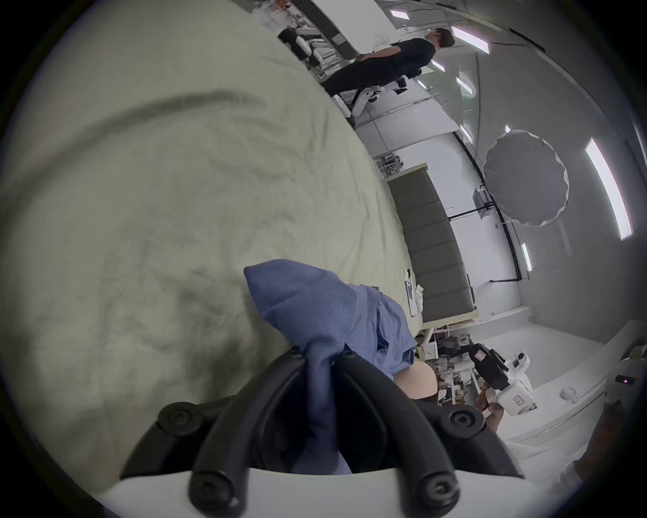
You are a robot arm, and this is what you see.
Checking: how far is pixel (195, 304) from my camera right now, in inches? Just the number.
3.9
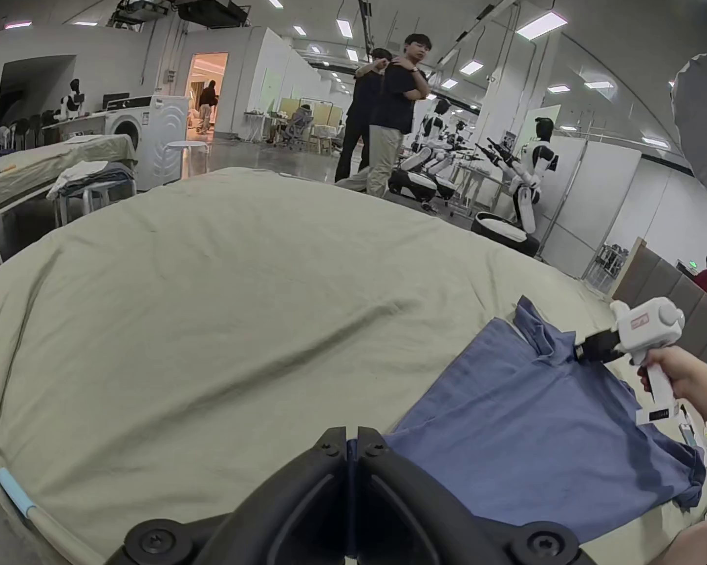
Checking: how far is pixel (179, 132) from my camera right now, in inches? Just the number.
80.9
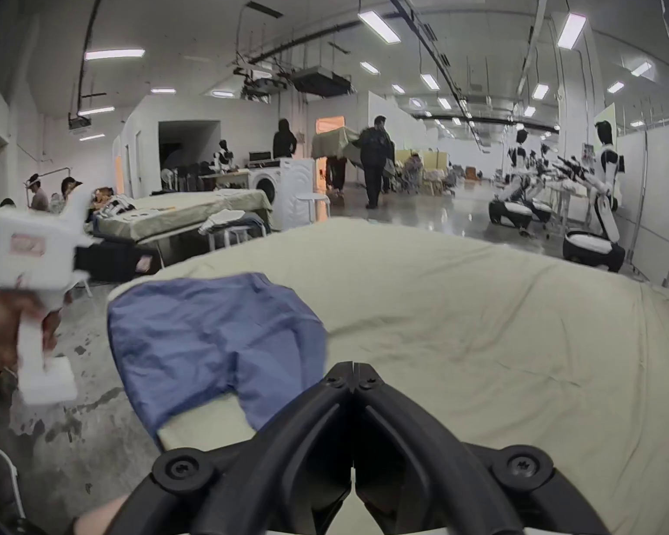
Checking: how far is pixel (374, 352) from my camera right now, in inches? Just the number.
14.9
